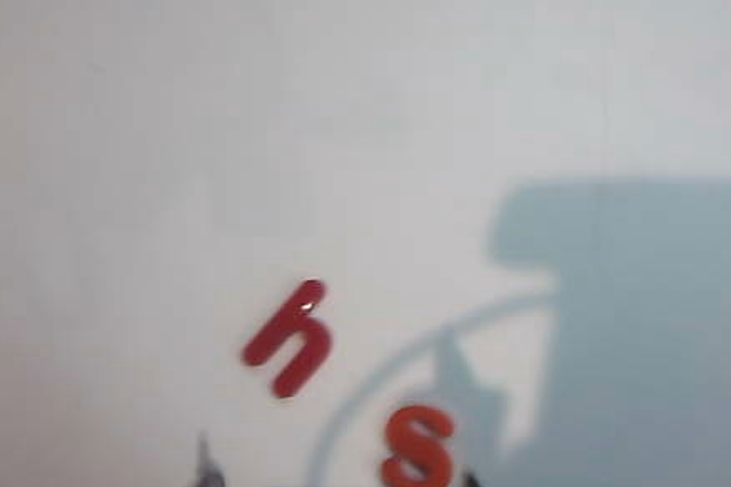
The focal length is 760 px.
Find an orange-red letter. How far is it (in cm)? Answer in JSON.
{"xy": [418, 429], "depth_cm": 21.8}
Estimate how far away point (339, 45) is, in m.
0.259
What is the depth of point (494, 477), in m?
0.211
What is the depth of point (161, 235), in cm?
25.2
